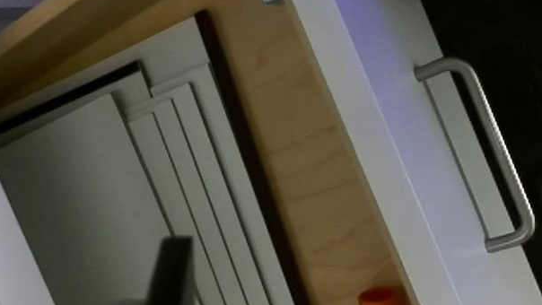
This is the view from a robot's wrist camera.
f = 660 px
Question: Between point (326, 265) and point (441, 248), which is further from where the shot was taken?
Answer: point (326, 265)

Question: depth of point (541, 196)
Answer: roughly 106.3 centimetres

Question: How much more distant from the viewpoint is point (217, 164) than point (408, 245)?
Answer: roughly 14.7 centimetres

Question: Can you tell if point (4, 82) is closer to the camera than point (297, 6)? Write 1 for yes and 0 for no.
Answer: 0

Question: Straight-line distance, point (326, 265) to point (441, 248)?
Answer: roughly 15.0 centimetres

Question: What's the straight distance from point (541, 196) over to point (297, 6)?
Answer: roughly 86.6 centimetres

